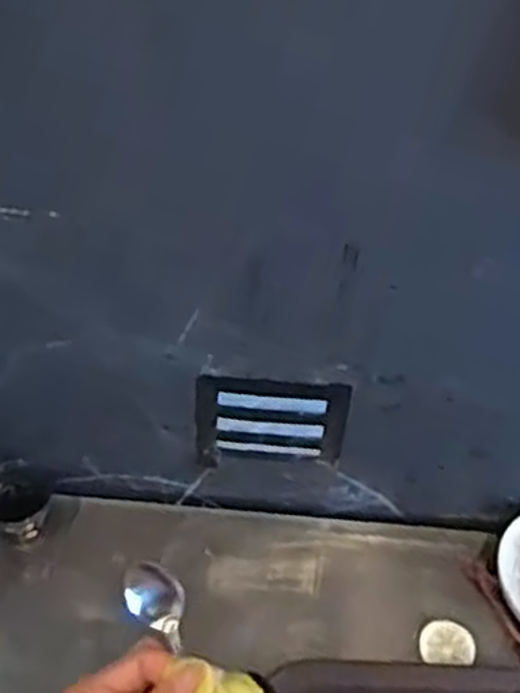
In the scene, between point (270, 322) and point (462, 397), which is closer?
point (270, 322)

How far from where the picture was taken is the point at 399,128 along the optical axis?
0.587 meters

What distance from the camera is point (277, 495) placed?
39.62 inches

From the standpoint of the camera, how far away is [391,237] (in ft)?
2.234

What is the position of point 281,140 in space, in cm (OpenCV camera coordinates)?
(1.6, -15.1, 60.6)

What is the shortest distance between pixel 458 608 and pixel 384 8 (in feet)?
2.224

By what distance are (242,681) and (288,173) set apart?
34.1cm

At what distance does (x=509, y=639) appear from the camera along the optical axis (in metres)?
0.938

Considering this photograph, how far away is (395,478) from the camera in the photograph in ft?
3.197

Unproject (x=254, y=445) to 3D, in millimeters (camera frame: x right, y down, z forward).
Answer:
(-6, 101, 938)

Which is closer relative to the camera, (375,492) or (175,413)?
(175,413)

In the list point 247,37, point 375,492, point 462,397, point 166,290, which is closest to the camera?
point 247,37

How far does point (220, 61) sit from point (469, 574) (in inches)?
25.92

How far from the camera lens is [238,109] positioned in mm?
588

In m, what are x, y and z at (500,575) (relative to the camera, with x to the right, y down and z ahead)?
(0.250, 0.233, 0.934)

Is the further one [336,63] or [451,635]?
[451,635]

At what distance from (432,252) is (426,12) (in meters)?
0.221

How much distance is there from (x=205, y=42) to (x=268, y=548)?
658mm

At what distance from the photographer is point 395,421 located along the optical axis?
0.887 m

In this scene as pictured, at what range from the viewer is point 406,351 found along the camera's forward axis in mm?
803

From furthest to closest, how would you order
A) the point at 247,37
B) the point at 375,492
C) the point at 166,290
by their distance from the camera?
the point at 375,492 → the point at 166,290 → the point at 247,37

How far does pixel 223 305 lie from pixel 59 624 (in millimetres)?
485

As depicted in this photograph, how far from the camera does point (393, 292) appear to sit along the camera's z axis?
74.2 cm
